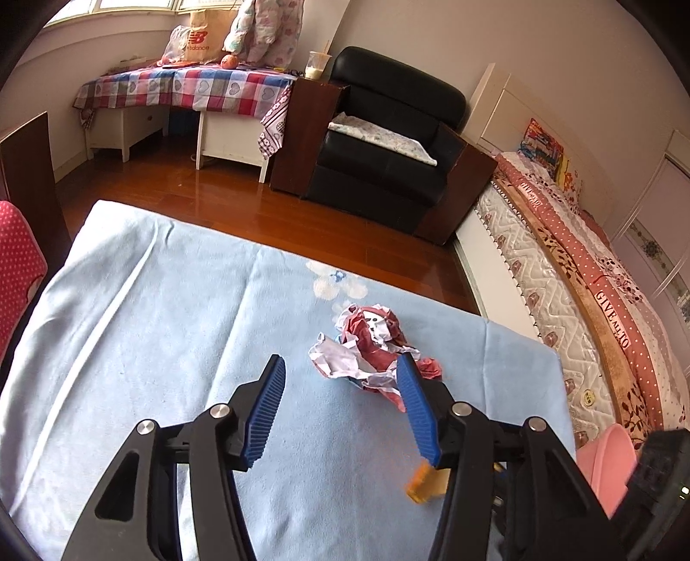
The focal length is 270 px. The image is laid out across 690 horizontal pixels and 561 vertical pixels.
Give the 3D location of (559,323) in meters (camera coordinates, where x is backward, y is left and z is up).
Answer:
(-0.572, -0.621, -0.087)

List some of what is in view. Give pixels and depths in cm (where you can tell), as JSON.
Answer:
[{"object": "checked-cloth table", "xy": [185, 91], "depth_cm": 74.1}, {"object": "light blue cloth", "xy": [151, 337], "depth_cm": 13.5}, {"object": "pink bin", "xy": [608, 462]}, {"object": "bed", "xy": [582, 281]}, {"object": "black armchair", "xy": [388, 160], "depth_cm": 96.5}, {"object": "red dotted chair", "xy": [17, 276]}]

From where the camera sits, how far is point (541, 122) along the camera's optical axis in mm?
1103

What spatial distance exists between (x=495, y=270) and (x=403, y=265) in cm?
39.2

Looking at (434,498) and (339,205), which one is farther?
(339,205)

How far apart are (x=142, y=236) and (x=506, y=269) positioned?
1.034 metres

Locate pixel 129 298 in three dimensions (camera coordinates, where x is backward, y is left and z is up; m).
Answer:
(-0.140, 0.147, -0.004)

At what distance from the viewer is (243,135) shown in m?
0.968

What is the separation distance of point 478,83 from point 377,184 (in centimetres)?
112.5

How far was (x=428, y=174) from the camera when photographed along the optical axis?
100.4cm

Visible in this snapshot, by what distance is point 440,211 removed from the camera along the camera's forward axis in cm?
113.0

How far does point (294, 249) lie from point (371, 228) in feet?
1.347

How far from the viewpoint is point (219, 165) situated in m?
1.162

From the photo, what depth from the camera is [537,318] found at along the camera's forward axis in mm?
663

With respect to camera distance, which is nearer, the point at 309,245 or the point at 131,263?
the point at 131,263

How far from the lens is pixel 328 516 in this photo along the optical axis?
10.8 centimetres

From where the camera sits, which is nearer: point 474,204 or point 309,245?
point 309,245

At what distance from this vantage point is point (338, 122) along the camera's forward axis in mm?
916
